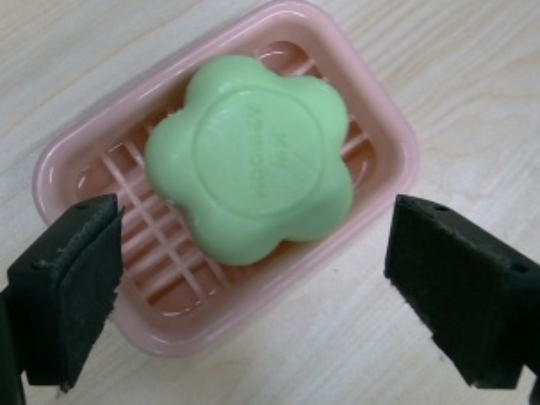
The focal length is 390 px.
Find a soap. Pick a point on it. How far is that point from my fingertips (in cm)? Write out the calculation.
Where the fingertips would meet: at (254, 220), depth ≈ 11.4 cm
Soap: at (250, 156), depth ≈ 11.2 cm
Ahead = object depth − fingertip depth = 11.2 − 11.4 = -0.2 cm
Right of the fingertips ≈ -0.1 cm
Down from the fingertips ≈ -1.9 cm
Total distance = √(ahead² + right² + down²) = √((-0.2)² + (-0.1)² + (-1.9)²) = 1.9 cm
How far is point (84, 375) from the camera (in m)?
0.152
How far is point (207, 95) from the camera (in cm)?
11.6
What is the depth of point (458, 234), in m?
0.074
